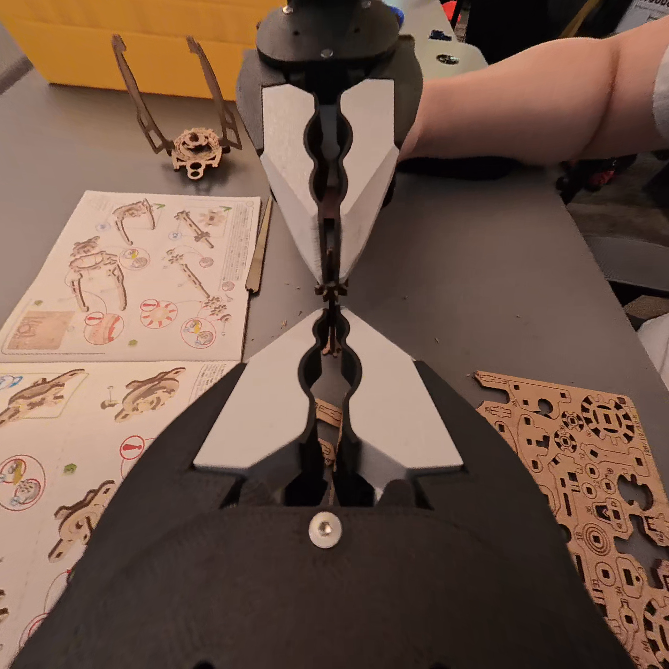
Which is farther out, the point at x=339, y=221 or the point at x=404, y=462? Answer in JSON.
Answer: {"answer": "point at x=339, y=221"}
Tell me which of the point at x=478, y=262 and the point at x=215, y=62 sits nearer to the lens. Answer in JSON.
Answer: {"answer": "point at x=478, y=262"}
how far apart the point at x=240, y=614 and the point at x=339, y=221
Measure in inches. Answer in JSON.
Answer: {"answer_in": 4.5}
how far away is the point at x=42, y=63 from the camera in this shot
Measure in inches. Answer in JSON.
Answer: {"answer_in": 11.4}
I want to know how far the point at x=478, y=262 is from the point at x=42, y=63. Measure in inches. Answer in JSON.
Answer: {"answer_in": 18.8}
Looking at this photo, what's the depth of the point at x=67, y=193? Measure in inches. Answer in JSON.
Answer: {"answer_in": 9.1}
